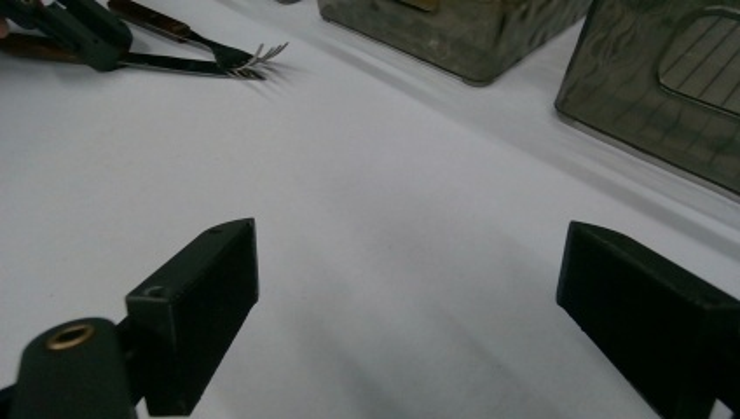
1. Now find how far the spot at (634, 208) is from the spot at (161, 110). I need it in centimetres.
24.8 centimetres.
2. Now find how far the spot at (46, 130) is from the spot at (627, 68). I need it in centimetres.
30.3 centimetres.
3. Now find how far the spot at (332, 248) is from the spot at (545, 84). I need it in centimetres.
15.3 centimetres.
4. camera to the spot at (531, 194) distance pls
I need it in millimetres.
163 millimetres.
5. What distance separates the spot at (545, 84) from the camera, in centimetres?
21.1 centimetres.
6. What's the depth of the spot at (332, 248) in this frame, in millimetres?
152 millimetres.
